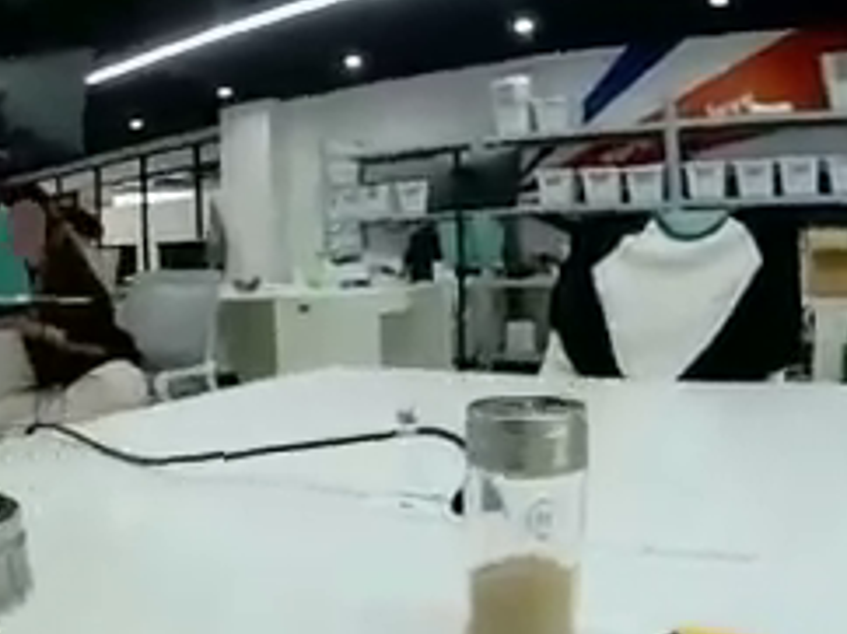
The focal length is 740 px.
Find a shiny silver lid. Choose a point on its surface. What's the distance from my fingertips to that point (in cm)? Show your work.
Where the fingertips would meet: at (390, 613), depth ~ 12.8 cm
Shiny silver lid: at (519, 432), depth ~ 29.1 cm
Forward = object depth - fingertip depth = 29.1 - 12.8 = 16.3 cm
Right of the fingertips ~ 6.6 cm
Down from the fingertips ~ -0.6 cm
Distance = sqrt(forward**2 + right**2 + down**2) = sqrt(16.3**2 + 6.6**2 + (-0.6)**2) = 17.6 cm
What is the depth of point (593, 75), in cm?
520.0
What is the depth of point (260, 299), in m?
3.783
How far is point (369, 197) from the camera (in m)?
5.918
